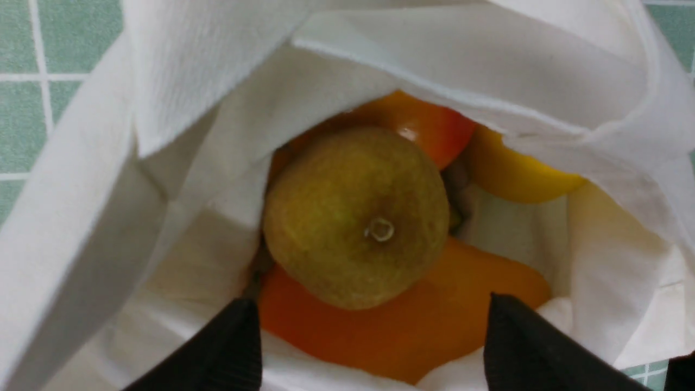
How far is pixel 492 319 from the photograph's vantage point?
4.40 inches

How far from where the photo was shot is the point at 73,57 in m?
0.193

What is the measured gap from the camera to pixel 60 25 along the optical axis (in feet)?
0.623

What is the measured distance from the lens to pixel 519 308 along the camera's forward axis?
10.5cm

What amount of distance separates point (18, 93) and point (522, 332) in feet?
0.662

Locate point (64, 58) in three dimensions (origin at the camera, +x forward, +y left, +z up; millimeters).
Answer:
(193, 114, 57)

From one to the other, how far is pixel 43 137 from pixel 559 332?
201 millimetres

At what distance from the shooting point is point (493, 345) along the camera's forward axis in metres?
0.112

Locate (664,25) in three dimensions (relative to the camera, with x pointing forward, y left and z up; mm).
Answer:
(264, -164, 96)

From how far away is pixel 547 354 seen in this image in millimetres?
87

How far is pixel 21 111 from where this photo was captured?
7.63 inches

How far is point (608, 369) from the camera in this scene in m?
0.082

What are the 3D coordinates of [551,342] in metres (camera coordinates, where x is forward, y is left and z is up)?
(0.091, -0.035, -0.025)

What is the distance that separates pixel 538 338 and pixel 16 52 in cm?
20.8

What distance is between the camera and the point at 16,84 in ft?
0.626
